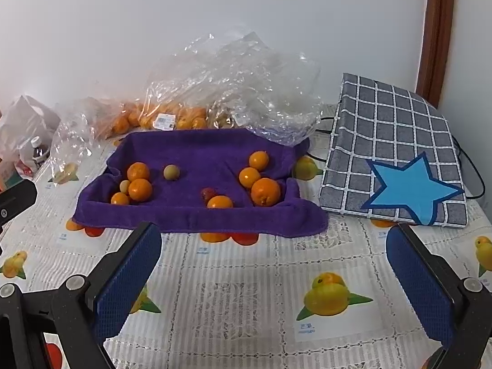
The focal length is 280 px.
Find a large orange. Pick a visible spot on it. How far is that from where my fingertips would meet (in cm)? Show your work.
Where the fingertips would meet: at (275, 222), depth ≈ 12.9 cm
Large orange: at (264, 192), depth ≈ 38.6 cm
Ahead = object depth − fingertip depth = 38.6 − 12.9 = 25.7 cm
Right of the fingertips ≈ -1.3 cm
Down from the fingertips ≈ 2.9 cm
Straight-line distance = √(ahead² + right² + down²) = √(25.7² + (-1.3)² + 2.9²) = 25.9 cm
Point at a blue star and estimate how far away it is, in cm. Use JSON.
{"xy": [410, 188], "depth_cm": 39.3}
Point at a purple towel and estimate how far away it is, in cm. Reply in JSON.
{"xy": [209, 157], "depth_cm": 50.7}
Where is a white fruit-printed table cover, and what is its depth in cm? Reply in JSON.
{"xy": [222, 316], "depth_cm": 26.7}
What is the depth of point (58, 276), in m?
0.280
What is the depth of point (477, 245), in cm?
30.7
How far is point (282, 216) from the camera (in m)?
0.356
